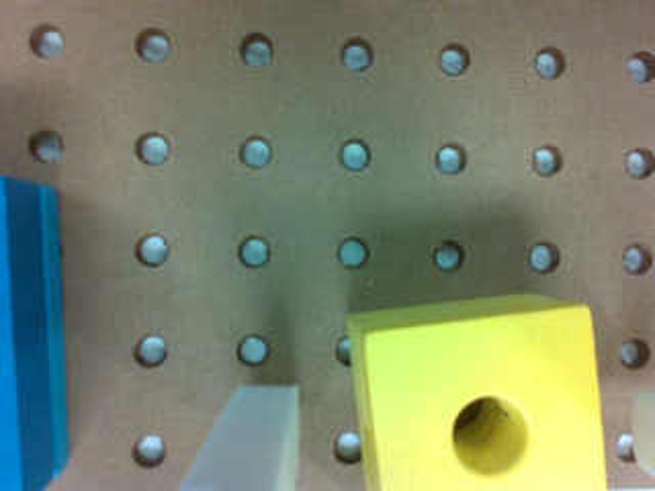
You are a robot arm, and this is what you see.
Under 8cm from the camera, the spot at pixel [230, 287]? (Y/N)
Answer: N
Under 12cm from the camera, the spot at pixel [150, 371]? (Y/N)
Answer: N
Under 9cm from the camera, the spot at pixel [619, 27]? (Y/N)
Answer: N
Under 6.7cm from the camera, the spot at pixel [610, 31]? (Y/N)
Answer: N
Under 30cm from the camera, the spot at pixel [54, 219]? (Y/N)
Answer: Y
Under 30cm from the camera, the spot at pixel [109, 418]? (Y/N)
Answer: Y
